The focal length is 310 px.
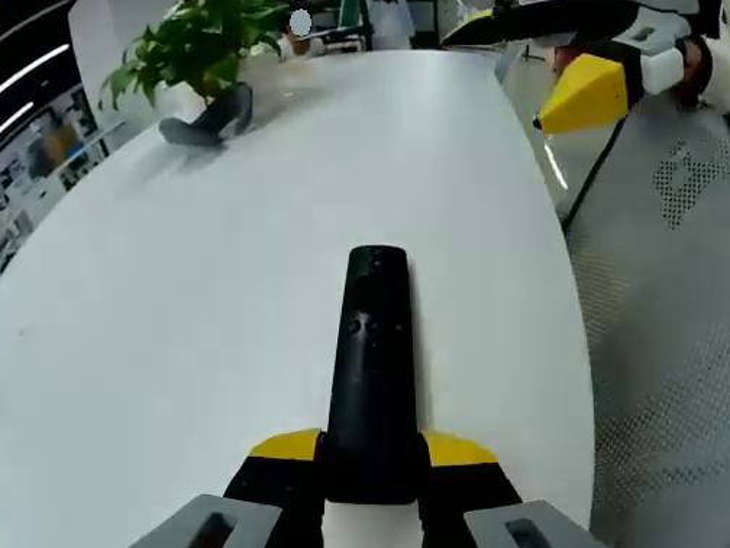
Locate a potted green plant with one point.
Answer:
(199,36)

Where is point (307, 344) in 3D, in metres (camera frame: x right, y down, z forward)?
(-0.034, 0.041, 0.175)

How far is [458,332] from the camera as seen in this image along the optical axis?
16.8 centimetres

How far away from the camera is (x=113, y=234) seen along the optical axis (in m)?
0.306

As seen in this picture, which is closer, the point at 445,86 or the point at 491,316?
the point at 491,316

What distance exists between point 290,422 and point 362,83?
0.674 meters

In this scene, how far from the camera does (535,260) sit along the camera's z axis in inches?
7.74

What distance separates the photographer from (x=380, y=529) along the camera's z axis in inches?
4.02

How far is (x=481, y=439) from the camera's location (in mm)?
125

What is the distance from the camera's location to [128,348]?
0.183m

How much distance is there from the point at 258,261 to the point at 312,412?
12.7 cm

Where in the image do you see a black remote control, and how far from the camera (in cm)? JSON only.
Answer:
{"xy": [375, 355], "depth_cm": 13.0}

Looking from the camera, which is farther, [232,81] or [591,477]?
[232,81]

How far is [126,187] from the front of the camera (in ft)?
1.347

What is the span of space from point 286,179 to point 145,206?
220 millimetres

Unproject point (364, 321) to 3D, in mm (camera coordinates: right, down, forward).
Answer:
(0, 22, 144)

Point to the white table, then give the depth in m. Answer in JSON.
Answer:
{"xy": [186, 310], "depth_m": 0.202}

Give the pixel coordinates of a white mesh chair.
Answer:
(708, 310)

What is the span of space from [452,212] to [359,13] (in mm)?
1572

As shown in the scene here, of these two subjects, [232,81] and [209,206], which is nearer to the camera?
[209,206]

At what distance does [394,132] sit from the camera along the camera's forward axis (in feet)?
1.200
